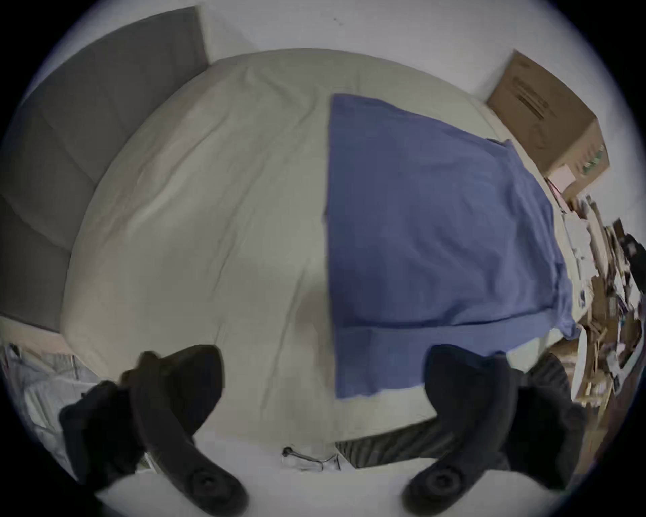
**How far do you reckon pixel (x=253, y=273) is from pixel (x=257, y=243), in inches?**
1.1 inches

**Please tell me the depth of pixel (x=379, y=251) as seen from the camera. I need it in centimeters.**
17.7 centimeters

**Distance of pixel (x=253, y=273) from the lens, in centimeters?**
16.2 centimeters

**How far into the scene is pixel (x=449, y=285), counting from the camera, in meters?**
0.172 meters

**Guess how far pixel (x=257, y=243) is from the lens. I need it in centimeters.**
17.1 centimeters

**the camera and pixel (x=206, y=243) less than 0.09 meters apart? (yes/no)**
no

